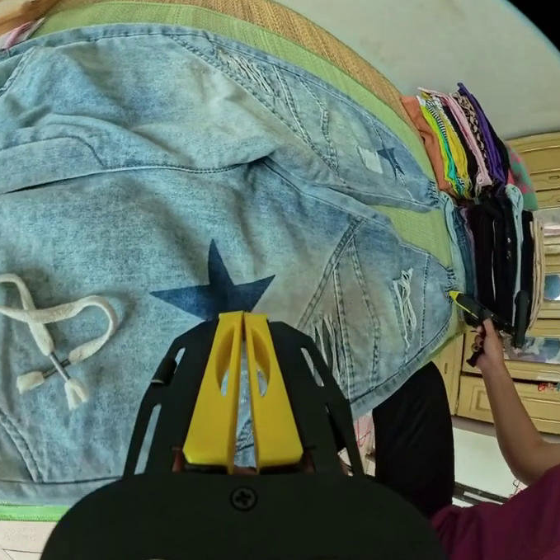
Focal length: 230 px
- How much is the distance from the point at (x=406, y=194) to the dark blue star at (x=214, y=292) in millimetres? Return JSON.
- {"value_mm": 694}
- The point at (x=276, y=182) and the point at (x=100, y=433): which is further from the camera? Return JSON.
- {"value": "point at (x=276, y=182)"}
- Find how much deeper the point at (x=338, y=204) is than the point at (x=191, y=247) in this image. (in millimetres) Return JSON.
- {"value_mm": 164}
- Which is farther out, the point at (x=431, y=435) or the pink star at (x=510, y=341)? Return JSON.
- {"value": null}
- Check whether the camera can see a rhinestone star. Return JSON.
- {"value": false}
